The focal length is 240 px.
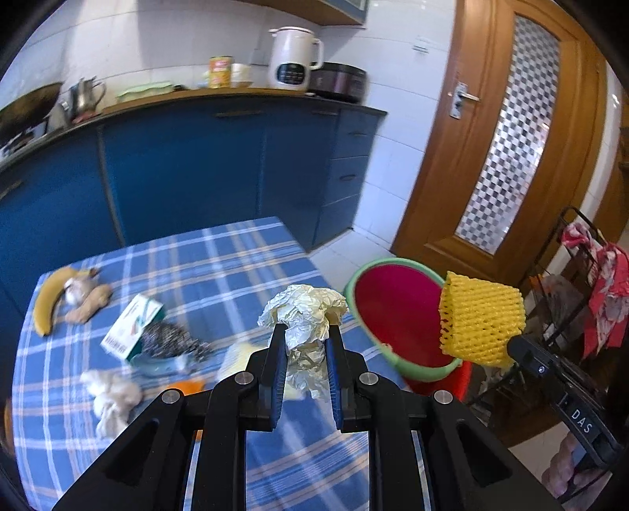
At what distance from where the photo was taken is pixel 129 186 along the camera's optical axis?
1.391ft

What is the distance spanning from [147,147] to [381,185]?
1199 millimetres

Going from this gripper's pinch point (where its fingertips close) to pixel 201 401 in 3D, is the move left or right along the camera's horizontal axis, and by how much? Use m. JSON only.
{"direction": "left", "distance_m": 0.035}

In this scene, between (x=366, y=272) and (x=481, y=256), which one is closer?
(x=366, y=272)

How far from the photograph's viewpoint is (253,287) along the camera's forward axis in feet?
1.102

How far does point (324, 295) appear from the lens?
4.92 inches

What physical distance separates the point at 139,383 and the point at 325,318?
0.240 m

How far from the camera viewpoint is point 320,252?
1.341 metres

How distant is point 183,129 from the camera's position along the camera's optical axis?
1.490 ft

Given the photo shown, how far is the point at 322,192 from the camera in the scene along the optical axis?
1.079 metres

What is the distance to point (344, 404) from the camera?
2.56 inches

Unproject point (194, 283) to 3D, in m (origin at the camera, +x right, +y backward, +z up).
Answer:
(-0.167, -0.325, -0.022)

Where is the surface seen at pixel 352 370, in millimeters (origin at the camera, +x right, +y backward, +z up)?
(16, -83, -37)

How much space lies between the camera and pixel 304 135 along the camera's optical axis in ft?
2.556

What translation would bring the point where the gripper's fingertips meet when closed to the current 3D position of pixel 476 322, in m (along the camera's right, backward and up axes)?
(0.127, -0.018, -0.006)

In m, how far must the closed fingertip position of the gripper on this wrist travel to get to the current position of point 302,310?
0.025

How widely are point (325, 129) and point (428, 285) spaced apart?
71.9 cm

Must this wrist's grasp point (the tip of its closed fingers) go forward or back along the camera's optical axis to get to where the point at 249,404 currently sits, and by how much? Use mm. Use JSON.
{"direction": "back", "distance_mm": 64}

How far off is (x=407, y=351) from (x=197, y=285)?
0.491 m

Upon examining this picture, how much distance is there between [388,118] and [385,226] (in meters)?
0.645

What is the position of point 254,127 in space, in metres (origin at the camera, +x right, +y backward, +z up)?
(-0.160, -0.611, 0.411)

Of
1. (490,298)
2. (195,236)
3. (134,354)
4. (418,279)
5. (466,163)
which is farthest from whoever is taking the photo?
(466,163)

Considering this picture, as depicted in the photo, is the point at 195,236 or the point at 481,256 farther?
the point at 481,256

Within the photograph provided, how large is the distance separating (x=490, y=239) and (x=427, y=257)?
0.366m

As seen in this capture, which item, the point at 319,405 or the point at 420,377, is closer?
the point at 319,405

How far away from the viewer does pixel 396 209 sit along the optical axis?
131.6 centimetres

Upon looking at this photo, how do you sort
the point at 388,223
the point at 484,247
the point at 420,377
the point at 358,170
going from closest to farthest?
the point at 420,377 < the point at 484,247 < the point at 358,170 < the point at 388,223
